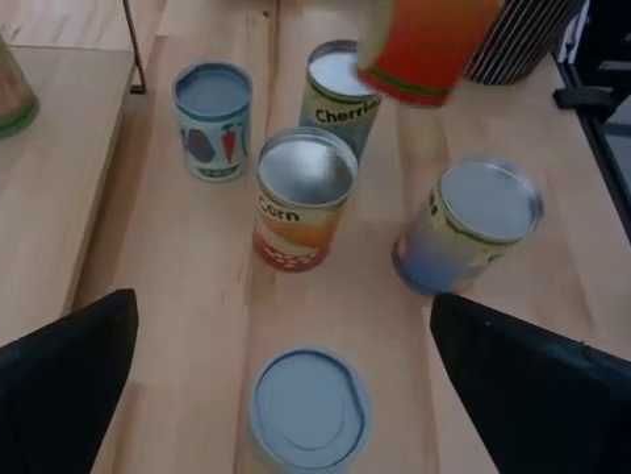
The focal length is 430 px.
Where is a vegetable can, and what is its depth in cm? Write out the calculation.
Pixel: (213, 119)
Opposite edges: (212, 62), (212, 181)
Apparent size = 181 - 62 = 119 px
True size ≈ 10.1 cm
Depth = focal length * true size / apparent size = 430 * 10.1 / 119 = 36.5 cm
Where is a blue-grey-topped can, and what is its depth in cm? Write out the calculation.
Pixel: (308, 403)
Opposite edges: (250, 410), (368, 410)
Apparent size = 368 - 250 = 118 px
True size ≈ 6.3 cm
Depth = focal length * true size / apparent size = 430 * 6.3 / 118 = 23.0 cm
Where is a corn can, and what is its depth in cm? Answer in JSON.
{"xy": [306, 198], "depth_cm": 27.9}
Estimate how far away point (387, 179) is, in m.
0.412
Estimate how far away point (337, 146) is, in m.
0.300
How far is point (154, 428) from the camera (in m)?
0.295
